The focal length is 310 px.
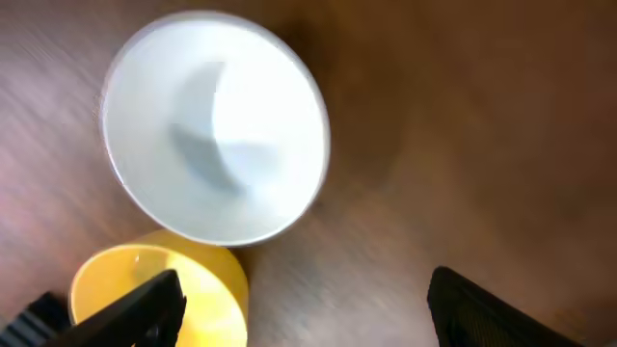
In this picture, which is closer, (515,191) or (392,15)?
(392,15)

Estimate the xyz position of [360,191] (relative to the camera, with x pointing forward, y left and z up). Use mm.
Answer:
(210, -34, -11)

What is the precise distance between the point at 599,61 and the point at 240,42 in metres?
0.198

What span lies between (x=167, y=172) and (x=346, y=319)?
171 mm

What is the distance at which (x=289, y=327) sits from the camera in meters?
0.251

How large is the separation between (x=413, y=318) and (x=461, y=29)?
7.94 inches

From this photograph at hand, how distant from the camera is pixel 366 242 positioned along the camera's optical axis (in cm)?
22.1

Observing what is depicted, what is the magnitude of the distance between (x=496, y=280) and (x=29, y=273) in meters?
0.371

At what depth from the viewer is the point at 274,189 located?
0.199 meters

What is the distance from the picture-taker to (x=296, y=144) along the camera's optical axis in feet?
0.628

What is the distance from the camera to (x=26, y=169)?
0.230 m

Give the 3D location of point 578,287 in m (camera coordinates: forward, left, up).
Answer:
(0.216, -0.188, -0.079)

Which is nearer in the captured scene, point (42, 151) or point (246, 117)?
point (246, 117)

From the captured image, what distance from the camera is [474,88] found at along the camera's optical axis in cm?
18.4

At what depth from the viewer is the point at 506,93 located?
7.21 inches

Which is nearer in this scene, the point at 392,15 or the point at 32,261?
the point at 392,15

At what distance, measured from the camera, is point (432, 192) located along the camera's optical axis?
206mm
